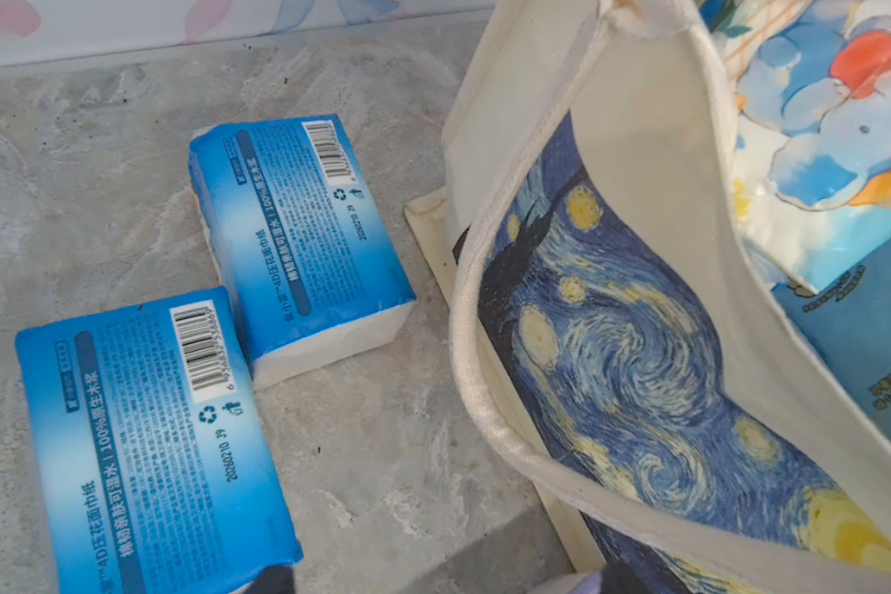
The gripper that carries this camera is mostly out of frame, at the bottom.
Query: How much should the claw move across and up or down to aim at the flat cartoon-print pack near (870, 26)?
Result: Right 140 millimeters; up 65 millimeters.
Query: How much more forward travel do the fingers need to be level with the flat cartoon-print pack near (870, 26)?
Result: 142 millimeters.
